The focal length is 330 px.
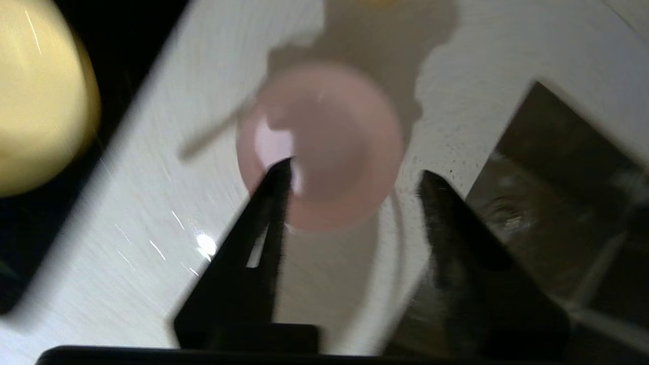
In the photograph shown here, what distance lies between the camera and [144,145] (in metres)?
0.260

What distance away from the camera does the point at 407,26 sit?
0.294m

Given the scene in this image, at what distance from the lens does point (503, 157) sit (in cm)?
33.3

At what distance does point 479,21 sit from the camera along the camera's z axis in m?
0.310

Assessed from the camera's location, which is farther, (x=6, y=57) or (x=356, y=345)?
(x=356, y=345)

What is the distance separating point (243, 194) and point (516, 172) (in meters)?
0.280

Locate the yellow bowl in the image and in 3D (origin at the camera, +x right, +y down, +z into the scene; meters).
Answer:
(40, 101), at (-0.202, -0.059, 0.228)

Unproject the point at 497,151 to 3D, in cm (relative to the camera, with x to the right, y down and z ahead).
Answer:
(17.2, -3.4, 33.0)

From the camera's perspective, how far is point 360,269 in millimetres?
311

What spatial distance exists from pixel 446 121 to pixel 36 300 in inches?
15.13

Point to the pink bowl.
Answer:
(325, 147)

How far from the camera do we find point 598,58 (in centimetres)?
34.5

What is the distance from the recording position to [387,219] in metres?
0.310

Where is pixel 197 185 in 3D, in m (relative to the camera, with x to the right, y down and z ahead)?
(-0.108, 0.001, 0.272)

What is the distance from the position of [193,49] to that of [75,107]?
9.4 cm

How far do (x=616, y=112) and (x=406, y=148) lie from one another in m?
0.254

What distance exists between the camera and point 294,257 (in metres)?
0.297
